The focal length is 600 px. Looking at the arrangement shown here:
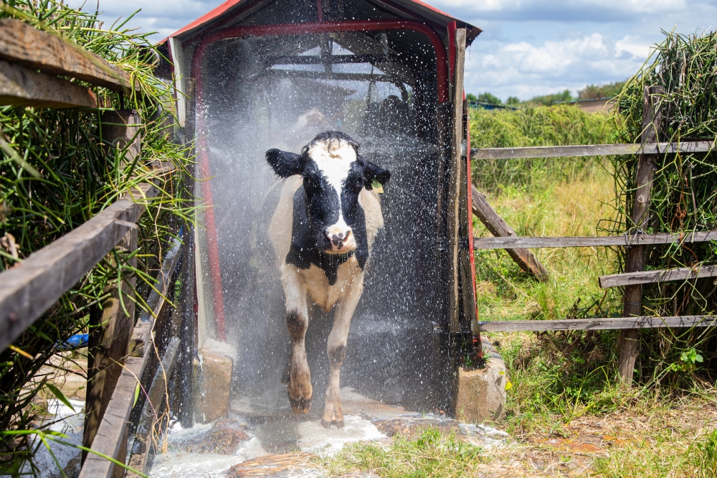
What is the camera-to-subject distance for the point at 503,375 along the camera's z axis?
482 cm

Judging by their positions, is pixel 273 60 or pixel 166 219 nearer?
pixel 166 219

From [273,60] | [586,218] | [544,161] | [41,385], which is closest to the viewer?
[41,385]

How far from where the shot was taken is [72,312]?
2.09m

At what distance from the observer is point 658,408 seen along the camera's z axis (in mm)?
4555

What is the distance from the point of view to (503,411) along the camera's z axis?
4.80 meters

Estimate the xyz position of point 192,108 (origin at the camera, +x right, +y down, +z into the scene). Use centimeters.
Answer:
(-133, -105, 479)

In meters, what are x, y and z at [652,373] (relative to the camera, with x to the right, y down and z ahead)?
(2.36, 1.08, 4.79)

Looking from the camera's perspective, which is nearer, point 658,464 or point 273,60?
point 658,464

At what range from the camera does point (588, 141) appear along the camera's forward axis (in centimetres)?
1445

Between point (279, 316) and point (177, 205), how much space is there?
2912 millimetres

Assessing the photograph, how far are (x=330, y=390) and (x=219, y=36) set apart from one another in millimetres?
3164

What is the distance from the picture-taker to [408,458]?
12.7 ft

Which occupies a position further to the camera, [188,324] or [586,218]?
[586,218]

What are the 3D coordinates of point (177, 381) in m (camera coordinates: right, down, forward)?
(-1.44, 1.13, 4.72)

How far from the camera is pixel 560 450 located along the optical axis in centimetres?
404

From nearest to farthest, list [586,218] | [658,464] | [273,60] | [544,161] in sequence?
1. [658,464]
2. [273,60]
3. [586,218]
4. [544,161]

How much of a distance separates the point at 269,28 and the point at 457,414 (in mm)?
3695

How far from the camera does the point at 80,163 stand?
224cm

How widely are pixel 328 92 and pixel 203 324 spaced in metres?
2.93

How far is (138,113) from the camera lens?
2611mm

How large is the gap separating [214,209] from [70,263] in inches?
161

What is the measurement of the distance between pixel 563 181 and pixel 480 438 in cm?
772
